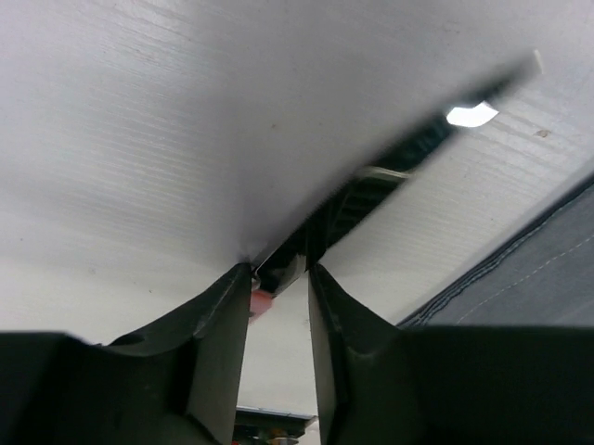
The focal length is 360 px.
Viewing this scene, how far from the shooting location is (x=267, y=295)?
0.16 metres

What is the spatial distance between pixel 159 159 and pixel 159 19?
0.04 meters

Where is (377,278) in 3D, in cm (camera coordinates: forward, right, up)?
(15.1, 3.5, -2.1)

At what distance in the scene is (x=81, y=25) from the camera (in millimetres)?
81

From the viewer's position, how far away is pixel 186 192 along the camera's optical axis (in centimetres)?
11.8

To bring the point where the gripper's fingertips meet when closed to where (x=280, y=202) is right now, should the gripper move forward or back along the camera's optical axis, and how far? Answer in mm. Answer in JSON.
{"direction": "back", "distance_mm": 29}

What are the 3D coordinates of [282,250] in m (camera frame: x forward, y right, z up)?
(0.138, -0.004, -0.008)

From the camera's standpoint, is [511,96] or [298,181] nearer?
[511,96]

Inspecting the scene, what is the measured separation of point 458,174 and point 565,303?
101 mm

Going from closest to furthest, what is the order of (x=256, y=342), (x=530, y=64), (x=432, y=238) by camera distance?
(x=530, y=64)
(x=432, y=238)
(x=256, y=342)

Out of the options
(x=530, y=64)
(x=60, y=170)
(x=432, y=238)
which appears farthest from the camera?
(x=432, y=238)

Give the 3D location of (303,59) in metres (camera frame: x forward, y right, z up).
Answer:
(0.086, 0.002, 0.040)

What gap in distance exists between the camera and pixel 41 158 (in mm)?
109

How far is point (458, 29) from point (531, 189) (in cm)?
6.1

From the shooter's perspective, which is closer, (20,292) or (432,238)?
(432,238)

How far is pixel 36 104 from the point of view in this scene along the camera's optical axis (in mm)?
96

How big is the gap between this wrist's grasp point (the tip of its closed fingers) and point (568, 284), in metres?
0.12

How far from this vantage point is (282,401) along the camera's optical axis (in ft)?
0.90

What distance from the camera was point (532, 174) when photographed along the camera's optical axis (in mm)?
110

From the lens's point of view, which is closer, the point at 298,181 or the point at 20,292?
the point at 298,181

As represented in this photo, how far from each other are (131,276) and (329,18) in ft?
0.41

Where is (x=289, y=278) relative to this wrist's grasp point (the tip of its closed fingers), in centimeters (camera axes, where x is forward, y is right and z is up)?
(0.1, 0.4, -0.4)

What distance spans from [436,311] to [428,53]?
121mm

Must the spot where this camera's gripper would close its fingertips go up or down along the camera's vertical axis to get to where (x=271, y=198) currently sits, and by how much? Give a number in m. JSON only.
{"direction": "up", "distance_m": 0.027}

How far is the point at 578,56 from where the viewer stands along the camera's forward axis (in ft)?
0.28

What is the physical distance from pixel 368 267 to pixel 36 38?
0.12 meters

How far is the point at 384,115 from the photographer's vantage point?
0.317 ft
